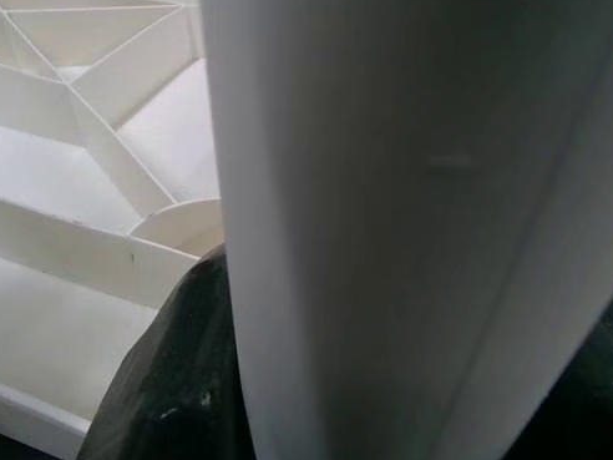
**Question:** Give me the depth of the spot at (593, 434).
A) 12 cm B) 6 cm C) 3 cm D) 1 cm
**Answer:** B

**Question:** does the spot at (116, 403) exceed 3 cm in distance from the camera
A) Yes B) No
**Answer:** A

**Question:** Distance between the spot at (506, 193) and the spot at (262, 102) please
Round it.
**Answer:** 3 cm

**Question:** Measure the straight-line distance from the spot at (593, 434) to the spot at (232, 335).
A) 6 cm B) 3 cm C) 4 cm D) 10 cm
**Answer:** C

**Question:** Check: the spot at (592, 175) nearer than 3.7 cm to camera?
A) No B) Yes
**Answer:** A

